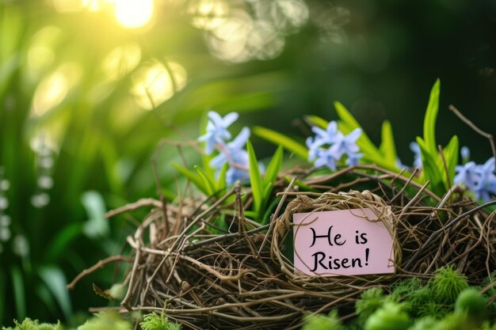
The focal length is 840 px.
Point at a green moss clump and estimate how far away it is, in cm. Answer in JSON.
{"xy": [447, 285], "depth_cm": 53.4}
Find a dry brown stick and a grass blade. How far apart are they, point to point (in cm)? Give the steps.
Dry brown stick: at (184, 233), depth ≈ 61.5 cm
Grass blade: at (255, 178), depth ≈ 63.8 cm
Offset across the image ≈ 6.6 cm
Depth offset = 63.8 - 61.5 = 2.3 cm
Distance = √(offset across the image² + depth offset²) = √(6.6² + 2.3²) = 7.0 cm
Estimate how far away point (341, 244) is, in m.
0.578
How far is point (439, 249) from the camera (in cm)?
57.7
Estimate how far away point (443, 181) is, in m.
0.651
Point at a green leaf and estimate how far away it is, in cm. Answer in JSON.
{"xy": [432, 119], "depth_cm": 68.4}
